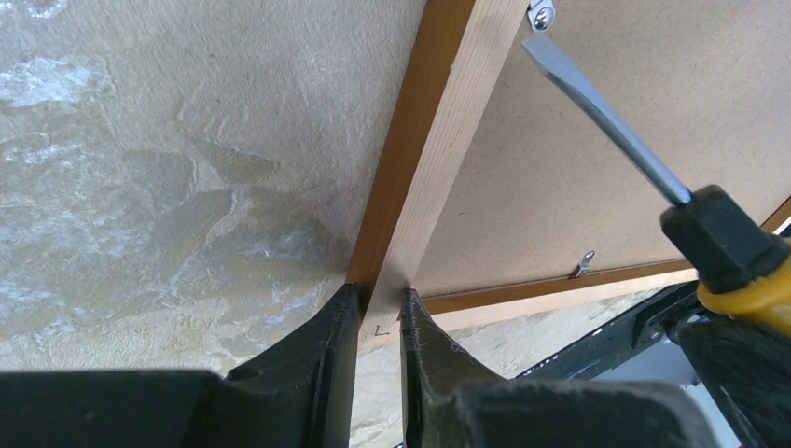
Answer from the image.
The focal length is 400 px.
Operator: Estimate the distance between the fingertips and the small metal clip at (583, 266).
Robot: 12 cm.
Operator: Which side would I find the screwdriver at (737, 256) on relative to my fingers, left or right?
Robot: Right.
